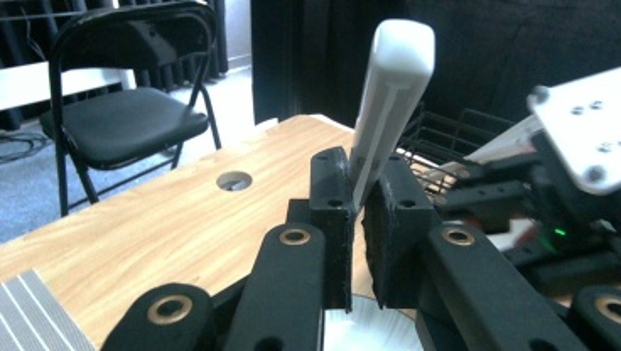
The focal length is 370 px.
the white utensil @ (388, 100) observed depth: 0.062 m
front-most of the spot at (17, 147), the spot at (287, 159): the spot at (287, 159)
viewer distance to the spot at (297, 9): 1.441 m
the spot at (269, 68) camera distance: 1.519 m
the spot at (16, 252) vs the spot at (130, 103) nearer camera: the spot at (16, 252)
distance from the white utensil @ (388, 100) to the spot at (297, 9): 1.525 m
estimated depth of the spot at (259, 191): 0.509 m
